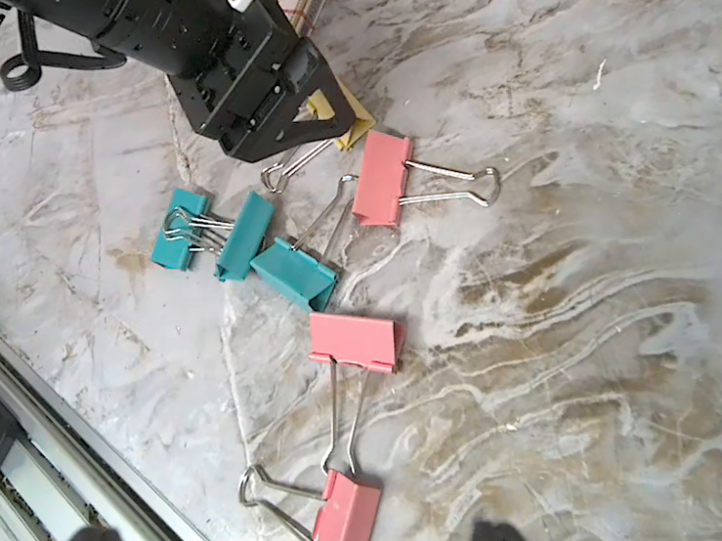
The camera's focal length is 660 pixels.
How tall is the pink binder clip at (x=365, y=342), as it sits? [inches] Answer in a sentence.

Its top is 0.6 inches up.

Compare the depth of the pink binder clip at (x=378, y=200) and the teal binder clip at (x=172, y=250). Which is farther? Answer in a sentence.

I'd go with the teal binder clip.

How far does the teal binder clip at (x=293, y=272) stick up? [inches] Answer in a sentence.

I'd say 0.6 inches.

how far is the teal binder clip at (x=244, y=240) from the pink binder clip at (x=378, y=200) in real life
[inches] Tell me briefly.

Approximately 3.4 inches.

